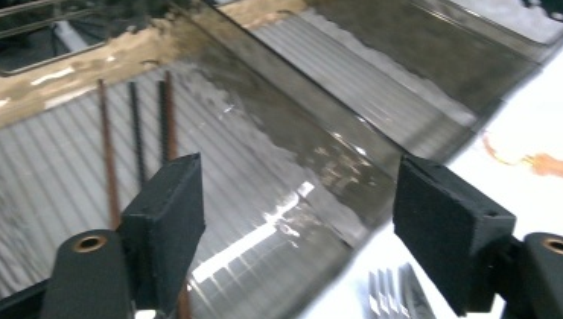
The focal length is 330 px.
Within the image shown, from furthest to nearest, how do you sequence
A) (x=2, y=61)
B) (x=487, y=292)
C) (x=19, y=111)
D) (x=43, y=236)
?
1. (x=19, y=111)
2. (x=2, y=61)
3. (x=43, y=236)
4. (x=487, y=292)

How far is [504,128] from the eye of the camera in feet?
1.015

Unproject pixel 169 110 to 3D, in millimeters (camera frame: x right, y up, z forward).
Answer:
(-93, 41, 273)

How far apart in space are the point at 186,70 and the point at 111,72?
68 millimetres

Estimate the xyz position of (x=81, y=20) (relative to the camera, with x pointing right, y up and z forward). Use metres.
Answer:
(-0.153, 0.106, 0.245)

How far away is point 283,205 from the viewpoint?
0.230 metres

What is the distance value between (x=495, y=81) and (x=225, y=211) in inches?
9.78

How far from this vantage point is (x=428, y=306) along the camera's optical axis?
0.660ft

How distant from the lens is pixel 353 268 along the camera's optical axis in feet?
0.690

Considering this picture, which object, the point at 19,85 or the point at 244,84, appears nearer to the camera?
the point at 244,84

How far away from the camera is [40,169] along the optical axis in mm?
224

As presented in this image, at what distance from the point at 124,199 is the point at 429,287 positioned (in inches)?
8.08

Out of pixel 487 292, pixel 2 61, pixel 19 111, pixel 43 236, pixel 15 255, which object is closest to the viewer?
pixel 487 292

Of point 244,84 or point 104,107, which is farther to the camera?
point 104,107

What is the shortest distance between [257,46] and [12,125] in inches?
7.79

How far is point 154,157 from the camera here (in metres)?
0.241

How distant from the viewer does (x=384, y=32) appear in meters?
0.332

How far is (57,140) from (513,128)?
0.390 m

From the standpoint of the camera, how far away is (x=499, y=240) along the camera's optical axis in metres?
0.069

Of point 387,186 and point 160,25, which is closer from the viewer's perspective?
point 387,186

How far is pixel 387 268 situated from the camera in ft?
0.697

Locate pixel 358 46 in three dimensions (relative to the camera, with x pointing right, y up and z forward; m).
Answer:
(0.082, 0.122, 0.356)

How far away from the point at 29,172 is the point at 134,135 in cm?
7.3
